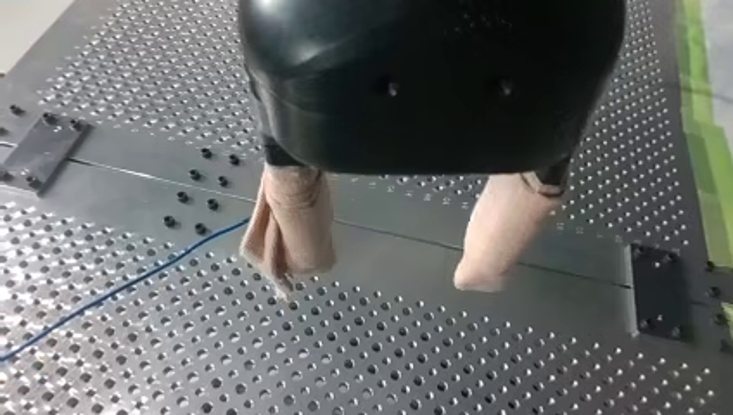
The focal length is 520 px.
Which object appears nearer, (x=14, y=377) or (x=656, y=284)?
(x=14, y=377)

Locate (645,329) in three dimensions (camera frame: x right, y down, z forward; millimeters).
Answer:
(248, 96, 480)

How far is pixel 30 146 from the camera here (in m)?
0.53

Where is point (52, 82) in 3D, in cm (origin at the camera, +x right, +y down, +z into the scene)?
(-35.9, -15.9, 59.2)

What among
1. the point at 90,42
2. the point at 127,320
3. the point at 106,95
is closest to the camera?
the point at 127,320

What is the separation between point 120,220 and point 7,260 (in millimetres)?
97

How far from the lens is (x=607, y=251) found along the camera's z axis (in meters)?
0.53

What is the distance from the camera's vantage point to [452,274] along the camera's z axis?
0.50 m

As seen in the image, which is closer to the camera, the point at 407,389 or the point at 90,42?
the point at 407,389

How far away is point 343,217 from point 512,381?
8.62 inches

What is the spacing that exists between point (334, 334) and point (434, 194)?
187 mm

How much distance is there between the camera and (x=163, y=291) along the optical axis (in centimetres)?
46.3

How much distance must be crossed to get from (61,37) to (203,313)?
0.42 m

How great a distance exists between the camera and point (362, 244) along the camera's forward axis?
509 millimetres

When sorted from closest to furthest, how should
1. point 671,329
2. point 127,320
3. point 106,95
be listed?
point 127,320 < point 671,329 < point 106,95

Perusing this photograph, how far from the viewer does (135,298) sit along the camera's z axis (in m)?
0.46

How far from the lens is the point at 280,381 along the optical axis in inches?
16.87

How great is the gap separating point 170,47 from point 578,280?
0.54 meters

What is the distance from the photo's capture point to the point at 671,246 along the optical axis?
54.2 cm

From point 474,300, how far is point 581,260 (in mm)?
123

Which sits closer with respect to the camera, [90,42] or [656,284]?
[656,284]

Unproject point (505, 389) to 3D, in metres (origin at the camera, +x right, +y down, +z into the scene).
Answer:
(0.112, 0.140, 0.443)

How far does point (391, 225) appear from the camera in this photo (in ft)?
1.72
